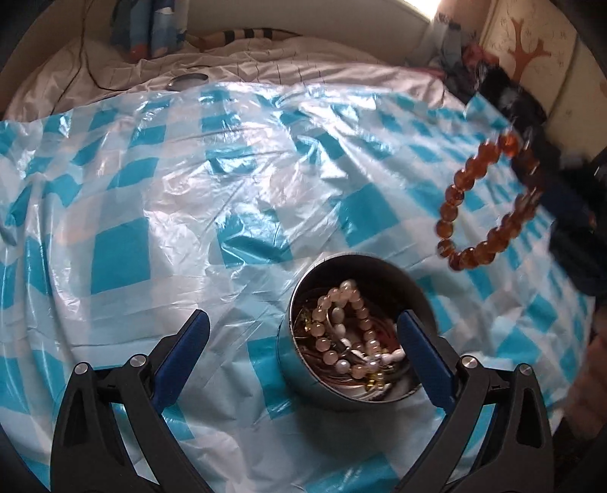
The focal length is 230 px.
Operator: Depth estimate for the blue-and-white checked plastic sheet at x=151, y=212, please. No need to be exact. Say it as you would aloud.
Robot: sixteen centimetres
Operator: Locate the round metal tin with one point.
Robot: x=299, y=375
